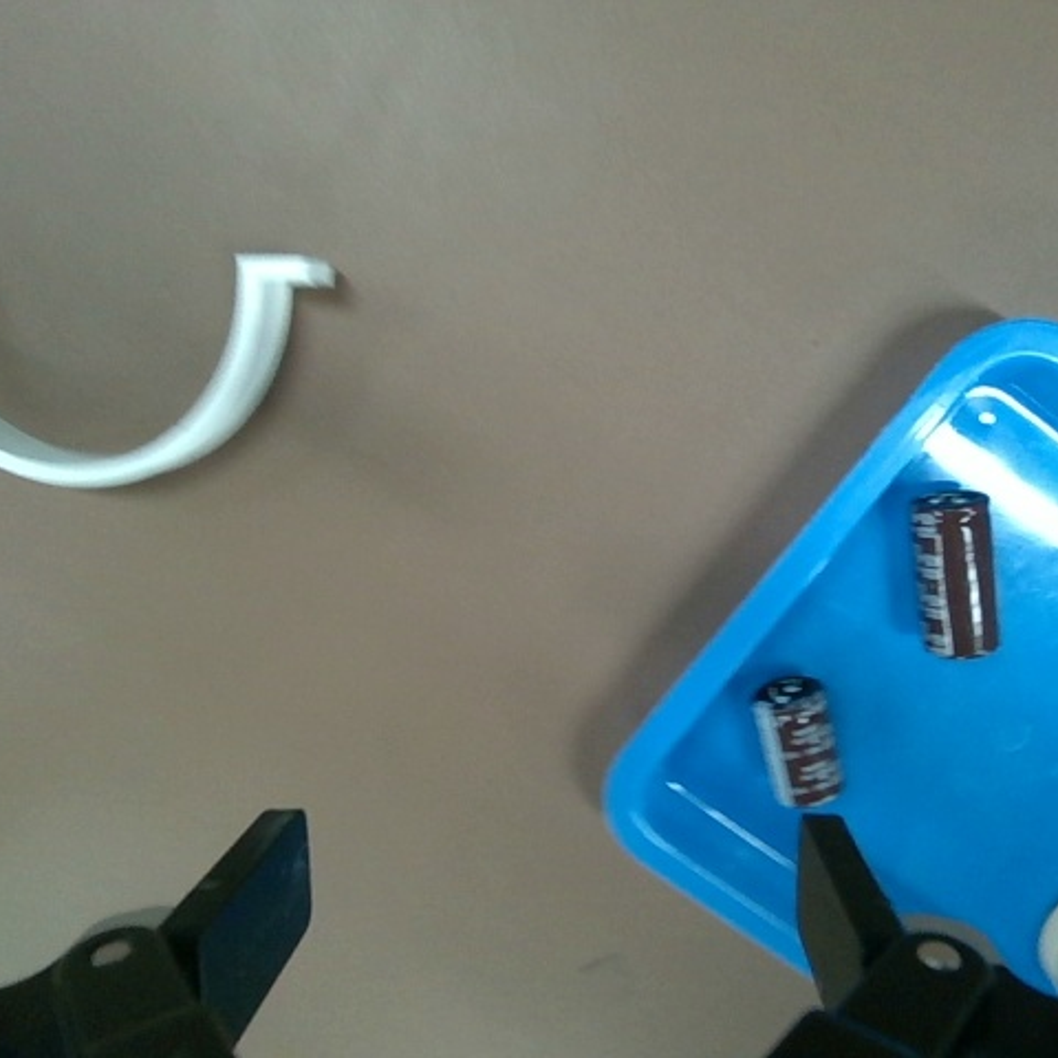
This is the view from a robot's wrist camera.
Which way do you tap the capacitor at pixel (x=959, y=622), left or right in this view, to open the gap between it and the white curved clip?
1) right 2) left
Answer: 1
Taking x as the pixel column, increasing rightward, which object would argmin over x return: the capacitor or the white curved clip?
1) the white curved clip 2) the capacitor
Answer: 1
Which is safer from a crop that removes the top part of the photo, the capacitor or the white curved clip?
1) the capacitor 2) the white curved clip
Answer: 1
